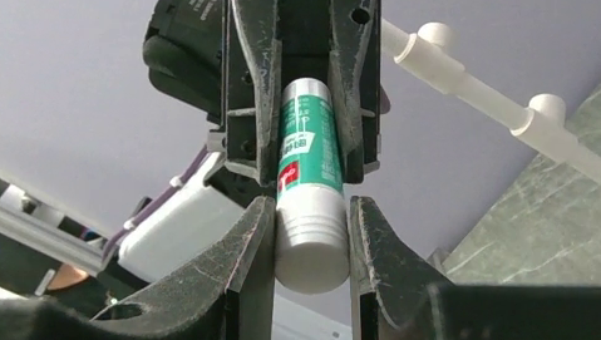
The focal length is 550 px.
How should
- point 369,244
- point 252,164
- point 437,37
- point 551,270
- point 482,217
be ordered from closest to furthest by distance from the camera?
point 369,244 < point 252,164 < point 437,37 < point 551,270 < point 482,217

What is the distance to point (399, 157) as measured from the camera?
840mm

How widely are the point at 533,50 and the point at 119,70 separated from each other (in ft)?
2.042

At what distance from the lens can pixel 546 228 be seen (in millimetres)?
707

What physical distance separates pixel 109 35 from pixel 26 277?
500 mm

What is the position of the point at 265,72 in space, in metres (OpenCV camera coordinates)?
(-0.012, -0.035, 0.195)

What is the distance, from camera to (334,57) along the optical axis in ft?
0.666

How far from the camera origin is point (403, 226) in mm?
894

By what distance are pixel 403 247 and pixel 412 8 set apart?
0.695 metres

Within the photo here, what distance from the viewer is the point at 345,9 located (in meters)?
0.219

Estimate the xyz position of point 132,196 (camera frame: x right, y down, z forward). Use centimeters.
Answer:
(-28.2, 4.3, 94.5)

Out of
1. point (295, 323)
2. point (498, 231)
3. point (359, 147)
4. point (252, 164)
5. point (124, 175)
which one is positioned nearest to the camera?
point (359, 147)

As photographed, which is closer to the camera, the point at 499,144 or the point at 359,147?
the point at 359,147

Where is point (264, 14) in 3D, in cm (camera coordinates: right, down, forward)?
(-1.4, -6.3, 21.7)

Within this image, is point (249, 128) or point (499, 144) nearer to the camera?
point (249, 128)

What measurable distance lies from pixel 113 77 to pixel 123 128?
0.085 m

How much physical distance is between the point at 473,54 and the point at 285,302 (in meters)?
0.439

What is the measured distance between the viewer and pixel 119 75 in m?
0.852

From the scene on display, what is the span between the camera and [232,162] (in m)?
0.239

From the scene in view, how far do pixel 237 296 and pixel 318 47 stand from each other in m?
0.148

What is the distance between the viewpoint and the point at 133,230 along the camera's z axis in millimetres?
520

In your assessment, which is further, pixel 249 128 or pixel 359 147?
pixel 249 128

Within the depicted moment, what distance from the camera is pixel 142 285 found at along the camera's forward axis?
524 mm
